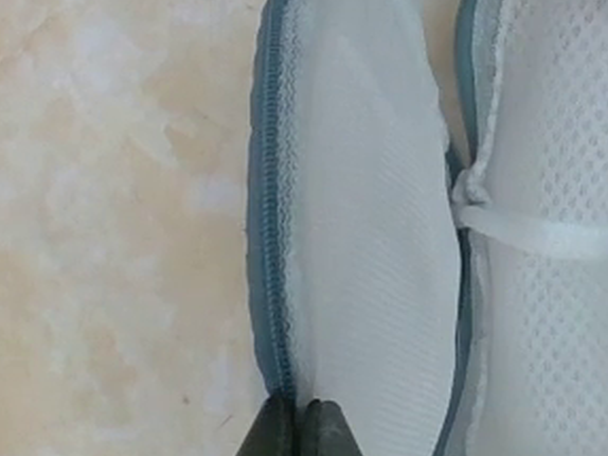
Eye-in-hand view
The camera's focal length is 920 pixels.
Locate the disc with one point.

This photo doesn't show any disc.

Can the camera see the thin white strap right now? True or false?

True.

